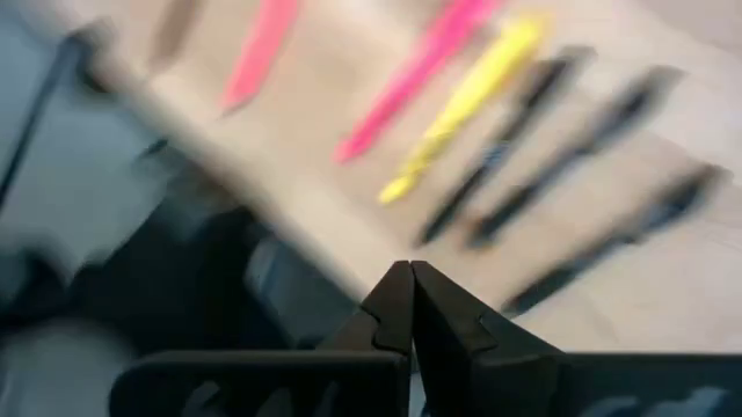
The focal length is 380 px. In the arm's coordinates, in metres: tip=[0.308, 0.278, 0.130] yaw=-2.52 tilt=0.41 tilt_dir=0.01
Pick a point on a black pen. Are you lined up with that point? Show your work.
Black pen: pixel (562, 65)
Spot straight below the gripper: (461, 215)
Offset right in the picture ≈ 0.052 m
Offset up in the picture ≈ 0.087 m
Picture right, in the arm's axes = (cos(yaw), sin(yaw)) = (cos(-2.52), sin(-2.52)) = (-0.813, -0.582)
Picture up, in the arm's axes = (-sin(yaw), cos(yaw)) = (0.582, -0.813)
Move = offset right × picture right + offset up × picture up = 0.052 × (-0.813, -0.582) + 0.087 × (0.582, -0.813) = (0.008, -0.101) m
Target = tip + move = (0.308, 0.278) + (0.008, -0.101) = (0.316, 0.177) m
Length of the move = √(0.008² + (-0.101)²) = 0.101 m
Lined up (within 0.02 m)? 0.101 ≥ 0.02, so no
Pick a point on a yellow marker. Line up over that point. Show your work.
Yellow marker: pixel (511, 51)
Spot straight below the gripper: (461, 215)
Offset right in the picture ≈ 0.025 m
Offset up in the picture ≈ 0.094 m
Picture right, in the arm's axes = (cos(yaw), sin(yaw)) = (cos(-2.52), sin(-2.52)) = (-0.813, -0.582)
Picture up, in the arm's axes = (-sin(yaw), cos(yaw)) = (0.582, -0.813)
Move = offset right × picture right + offset up × picture up = 0.025 × (-0.813, -0.582) + 0.094 × (0.582, -0.813) = (0.034, -0.091) m
Target = tip + move = (0.308, 0.278) + (0.034, -0.091) = (0.342, 0.187) m
Length of the move = √(0.034² + (-0.091)²) = 0.097 m
Lined up already (within 0.02 m)? 0.097 ≥ 0.02, so no
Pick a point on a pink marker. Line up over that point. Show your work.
Pink marker: pixel (263, 45)
Spot straight below the gripper: (461, 215)
Offset right in the picture ≈ -0.139 m
Offset up in the picture ≈ 0.113 m
Picture right, in the arm's axes = (cos(yaw), sin(yaw)) = (cos(-2.52), sin(-2.52)) = (-0.813, -0.582)
Picture up, in the arm's axes = (-sin(yaw), cos(yaw)) = (0.582, -0.813)
Move = offset right × picture right + offset up × picture up = -0.139 × (-0.813, -0.582) + 0.113 × (0.582, -0.813) = (0.179, -0.011) m
Target = tip + move = (0.308, 0.278) + (0.179, -0.011) = (0.487, 0.267) m
Length of the move = √(0.179² + (-0.011)²) = 0.179 m
Lined up already (within 0.02 m)? 0.179 ≥ 0.02, so no
